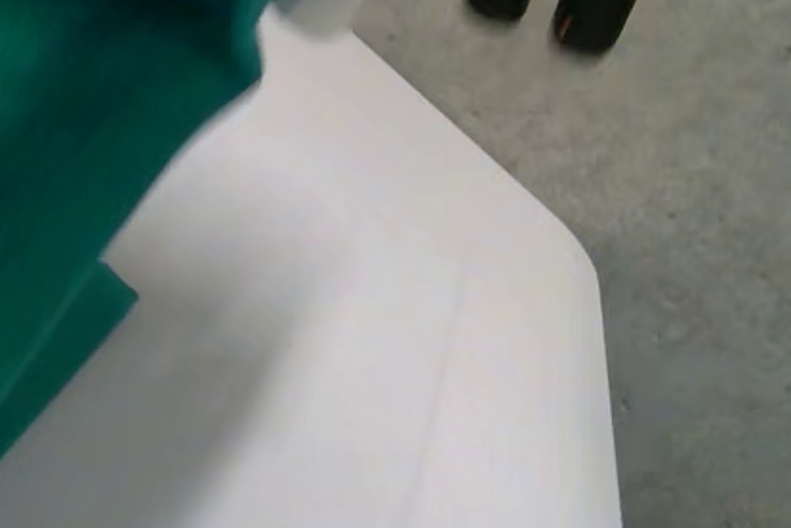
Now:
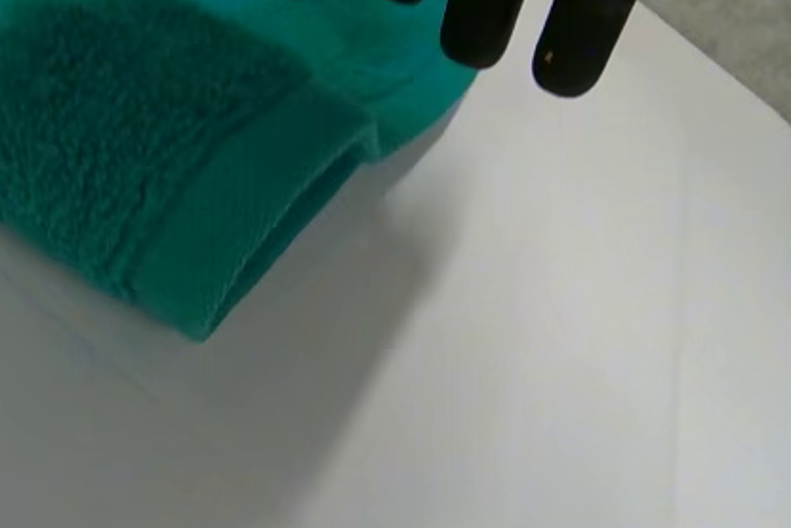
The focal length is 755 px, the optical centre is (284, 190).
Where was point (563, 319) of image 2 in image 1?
[304, 492]
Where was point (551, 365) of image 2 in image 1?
out of view
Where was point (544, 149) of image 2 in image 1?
[318, 311]
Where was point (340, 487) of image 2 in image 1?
out of view
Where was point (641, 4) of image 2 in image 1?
[453, 125]
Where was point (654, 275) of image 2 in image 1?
[404, 428]
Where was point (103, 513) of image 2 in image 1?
out of view
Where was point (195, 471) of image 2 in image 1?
out of view
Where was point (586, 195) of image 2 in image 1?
[351, 354]
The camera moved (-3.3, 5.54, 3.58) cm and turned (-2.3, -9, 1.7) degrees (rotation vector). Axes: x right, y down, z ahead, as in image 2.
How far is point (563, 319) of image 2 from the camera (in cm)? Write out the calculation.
Same point in image 1: (304, 492)
Lens distortion: small
Without the rotation = (304, 492) rotated by (2.3, 9, -1.7) degrees = (432, 460)
Shift in y = 460 - 319 = 141 px
Pixels from centre = 460 - 190 = 270 px
Depth = (focal length * move down - pixels from centre * move ahead) / shift = (755 * 5.54 - 270 * 3.58) / 141 = (4182.7 - 966.6) / 141 = 3216.1 / 141 = 22.8 cm
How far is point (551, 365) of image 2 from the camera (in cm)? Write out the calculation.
Same point in image 1: out of view, so can't triangulate
Estimated depth: about 20.9 cm
